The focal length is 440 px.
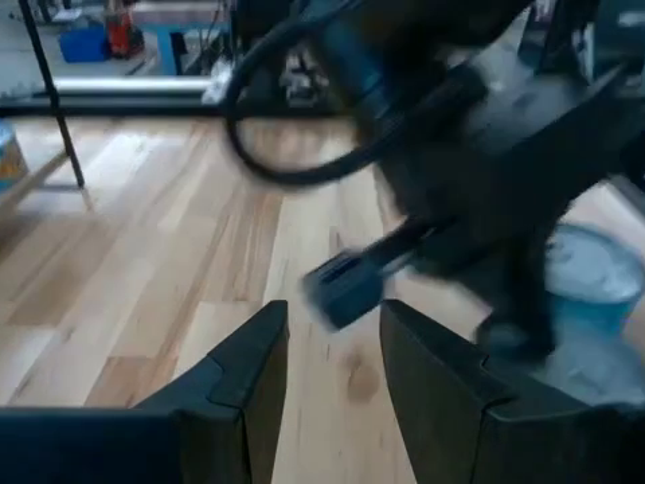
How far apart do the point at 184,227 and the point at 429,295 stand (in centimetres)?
20.8

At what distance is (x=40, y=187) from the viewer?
16.43 inches

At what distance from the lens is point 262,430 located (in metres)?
0.069

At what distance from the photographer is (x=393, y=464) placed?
0.208 metres

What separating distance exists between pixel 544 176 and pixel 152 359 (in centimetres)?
22.5

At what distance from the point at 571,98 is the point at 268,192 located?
11.78 inches

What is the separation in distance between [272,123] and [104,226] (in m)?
0.270

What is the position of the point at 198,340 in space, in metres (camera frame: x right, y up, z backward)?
(-0.078, -0.062, -0.267)

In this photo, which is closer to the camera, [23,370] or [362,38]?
[362,38]

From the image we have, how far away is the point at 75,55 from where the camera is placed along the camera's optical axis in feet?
12.925

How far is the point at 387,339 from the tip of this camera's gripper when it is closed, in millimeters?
15

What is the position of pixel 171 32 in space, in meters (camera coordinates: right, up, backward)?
(-0.548, 0.755, -1.543)

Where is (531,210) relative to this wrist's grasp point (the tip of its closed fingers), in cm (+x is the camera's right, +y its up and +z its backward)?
(7.0, 3.1, -4.9)

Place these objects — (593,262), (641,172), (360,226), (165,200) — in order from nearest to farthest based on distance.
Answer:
(593,262), (360,226), (165,200), (641,172)

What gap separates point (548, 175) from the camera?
0.153m

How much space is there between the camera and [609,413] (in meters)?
0.040

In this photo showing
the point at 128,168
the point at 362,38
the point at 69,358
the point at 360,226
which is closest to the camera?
the point at 362,38

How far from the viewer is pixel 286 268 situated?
1.069 feet

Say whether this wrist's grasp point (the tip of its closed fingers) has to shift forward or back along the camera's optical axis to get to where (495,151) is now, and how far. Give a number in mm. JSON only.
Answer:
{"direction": "forward", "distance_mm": 40}

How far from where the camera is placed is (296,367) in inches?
9.96

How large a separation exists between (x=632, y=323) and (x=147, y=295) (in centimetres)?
32.2

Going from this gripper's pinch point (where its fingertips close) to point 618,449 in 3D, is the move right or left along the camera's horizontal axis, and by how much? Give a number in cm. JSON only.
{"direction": "right", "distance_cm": 2.2}

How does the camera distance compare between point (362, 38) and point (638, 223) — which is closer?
point (362, 38)

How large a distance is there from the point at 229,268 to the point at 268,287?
38mm

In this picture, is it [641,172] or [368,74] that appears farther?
[641,172]

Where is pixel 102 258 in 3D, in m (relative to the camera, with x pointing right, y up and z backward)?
(-0.172, -0.013, -0.331)

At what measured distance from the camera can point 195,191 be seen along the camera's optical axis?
0.418m
